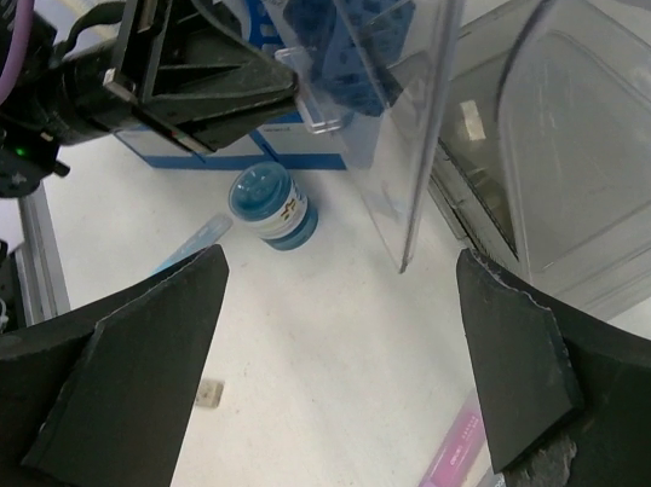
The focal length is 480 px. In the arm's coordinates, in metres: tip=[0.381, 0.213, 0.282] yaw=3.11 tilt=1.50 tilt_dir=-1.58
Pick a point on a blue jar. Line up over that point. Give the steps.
Blue jar: at (268, 199)
Where the gripper would land: (463, 416)
Gap right in the picture ~ -0.147 m
Gap up in the picture ~ 0.181 m
Picture right, in the arm's axes = (cos(yaw), sin(yaw)) = (cos(3.11), sin(3.11)) = (-1.000, 0.032)
Picture up, in the arm's axes = (-sin(yaw), cos(yaw)) = (-0.032, -1.000)
Move = gap right * picture right + gap up * picture up = -0.147 * (-1.000, 0.032) + 0.181 * (-0.032, -1.000) = (0.141, -0.186) m
New position = tip + move = (0.381, 0.213) + (0.141, -0.186) = (0.522, 0.027) m
Distance to move = sqrt(0.141**2 + (-0.186)**2) = 0.233 m
Already lined up (within 0.02 m)? 0.233 >= 0.02, so no
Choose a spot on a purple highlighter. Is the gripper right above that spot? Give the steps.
Purple highlighter: at (461, 446)
Where the gripper would land: (463, 416)
Gap right in the picture ~ -0.003 m
Gap up in the picture ~ -0.021 m
Picture right, in the arm's axes = (cos(yaw), sin(yaw)) = (cos(3.11), sin(3.11)) = (-1.000, 0.032)
Picture up, in the arm's axes = (-sin(yaw), cos(yaw)) = (-0.032, -1.000)
Move = gap right * picture right + gap up * picture up = -0.003 * (-1.000, 0.032) + (-0.021) * (-0.032, -1.000) = (0.004, 0.021) m
New position = tip + move = (0.381, 0.213) + (0.004, 0.021) = (0.385, 0.234) m
Distance to move = sqrt(0.004**2 + 0.021**2) = 0.021 m
Lined up (within 0.02 m)? 0.021 >= 0.02, so no
